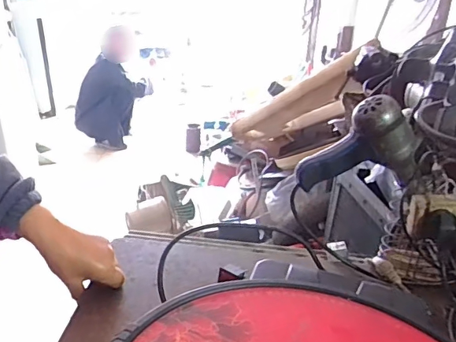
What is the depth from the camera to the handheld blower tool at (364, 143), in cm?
62.3
